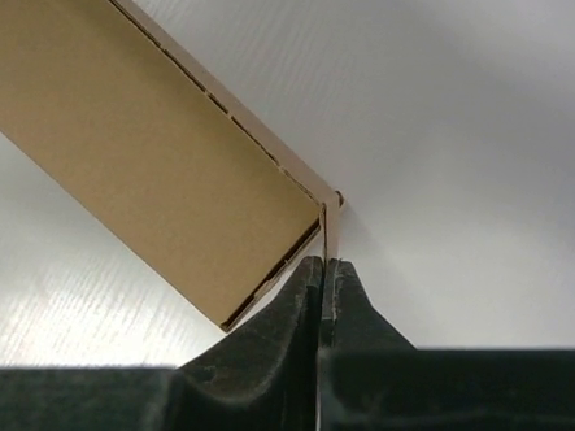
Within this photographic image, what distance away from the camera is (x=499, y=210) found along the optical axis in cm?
35.9

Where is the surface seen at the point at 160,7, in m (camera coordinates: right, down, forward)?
(-0.084, -0.139, 0.382)

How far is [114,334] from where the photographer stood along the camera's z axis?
38.5 cm

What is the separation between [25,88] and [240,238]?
9.0cm

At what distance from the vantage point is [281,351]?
86mm

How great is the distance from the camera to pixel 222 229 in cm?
19.4

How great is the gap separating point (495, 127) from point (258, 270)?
234mm

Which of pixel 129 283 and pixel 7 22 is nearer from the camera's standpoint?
pixel 7 22

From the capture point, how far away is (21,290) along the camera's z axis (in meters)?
0.391

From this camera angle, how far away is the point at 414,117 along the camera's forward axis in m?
0.365

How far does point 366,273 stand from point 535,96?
6.39 inches

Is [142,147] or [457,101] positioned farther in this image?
[457,101]

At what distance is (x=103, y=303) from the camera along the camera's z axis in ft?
1.265

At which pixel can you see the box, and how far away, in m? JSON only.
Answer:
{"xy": [114, 114], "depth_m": 0.198}

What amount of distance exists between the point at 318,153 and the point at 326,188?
0.024 metres

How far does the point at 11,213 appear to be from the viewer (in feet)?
1.286

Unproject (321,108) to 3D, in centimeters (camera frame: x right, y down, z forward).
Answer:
(2.3, -7.1, 37.1)
